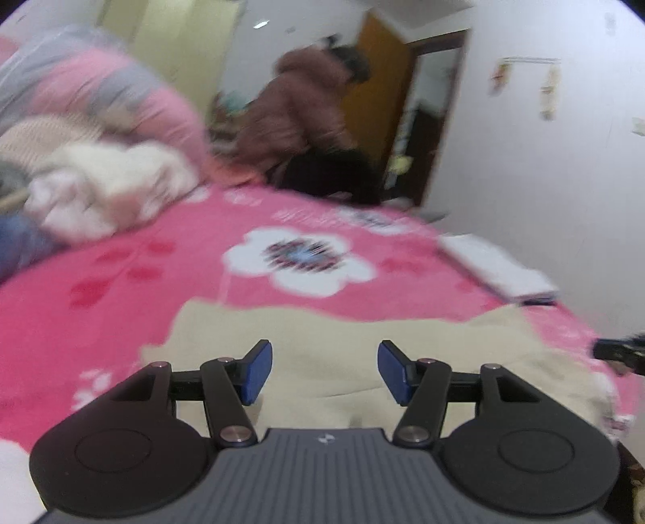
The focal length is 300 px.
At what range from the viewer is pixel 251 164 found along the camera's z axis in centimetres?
98.0

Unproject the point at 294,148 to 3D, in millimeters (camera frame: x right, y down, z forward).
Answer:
(-104, -430, 966)

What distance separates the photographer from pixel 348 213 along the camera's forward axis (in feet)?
2.911

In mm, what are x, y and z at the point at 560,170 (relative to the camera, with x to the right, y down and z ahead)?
(1222, -537, 1129)

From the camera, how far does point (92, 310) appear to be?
224mm

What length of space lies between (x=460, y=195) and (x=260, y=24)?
2.176 m

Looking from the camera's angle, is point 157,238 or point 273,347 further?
point 157,238

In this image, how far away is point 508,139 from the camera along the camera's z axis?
1446 millimetres

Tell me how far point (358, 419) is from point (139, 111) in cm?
71.1

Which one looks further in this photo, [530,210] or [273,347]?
[530,210]

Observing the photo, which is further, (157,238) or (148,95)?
(148,95)

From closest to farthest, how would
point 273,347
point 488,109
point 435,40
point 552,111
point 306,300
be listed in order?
point 273,347, point 306,300, point 552,111, point 488,109, point 435,40

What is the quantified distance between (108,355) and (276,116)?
0.977 m

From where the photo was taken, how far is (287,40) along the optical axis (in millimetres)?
1996

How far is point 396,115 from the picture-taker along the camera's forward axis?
2.644m

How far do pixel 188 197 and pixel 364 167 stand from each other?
0.574 meters

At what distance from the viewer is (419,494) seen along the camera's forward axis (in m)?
0.041

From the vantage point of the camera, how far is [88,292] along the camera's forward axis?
0.806 ft

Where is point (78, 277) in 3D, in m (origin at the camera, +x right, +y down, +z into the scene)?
(-0.288, 0.003, 0.262)

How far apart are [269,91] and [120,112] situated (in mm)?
613

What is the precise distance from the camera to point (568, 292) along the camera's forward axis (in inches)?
43.40

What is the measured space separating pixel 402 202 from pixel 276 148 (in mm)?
630

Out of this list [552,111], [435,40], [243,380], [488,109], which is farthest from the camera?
[435,40]
